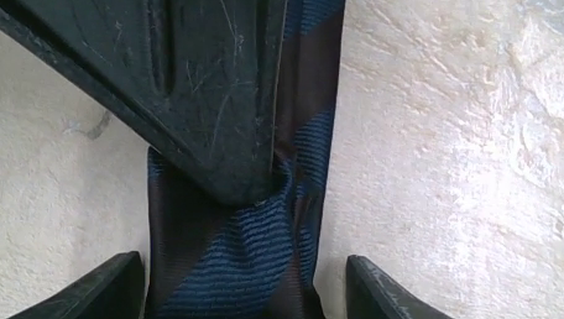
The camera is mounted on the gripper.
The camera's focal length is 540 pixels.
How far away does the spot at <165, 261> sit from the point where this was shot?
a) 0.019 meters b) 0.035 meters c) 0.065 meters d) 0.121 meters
d
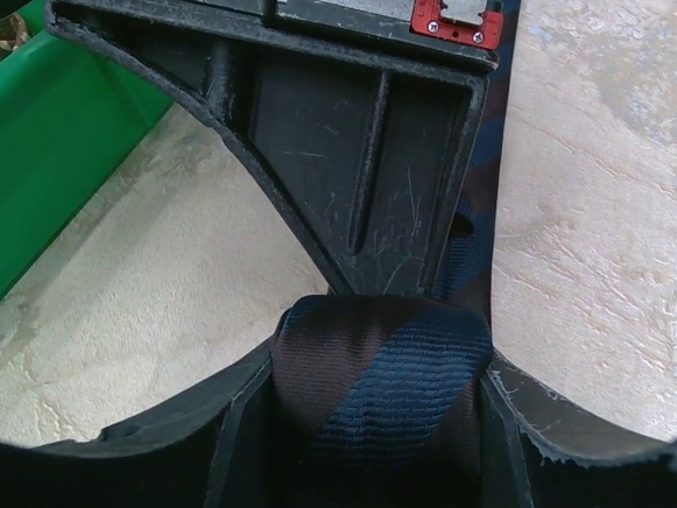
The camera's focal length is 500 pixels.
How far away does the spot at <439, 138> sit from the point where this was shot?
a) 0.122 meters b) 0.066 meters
a
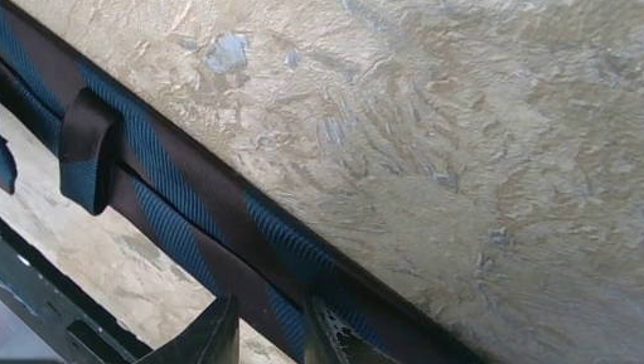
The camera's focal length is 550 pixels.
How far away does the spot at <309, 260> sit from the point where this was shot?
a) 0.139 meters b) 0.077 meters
a
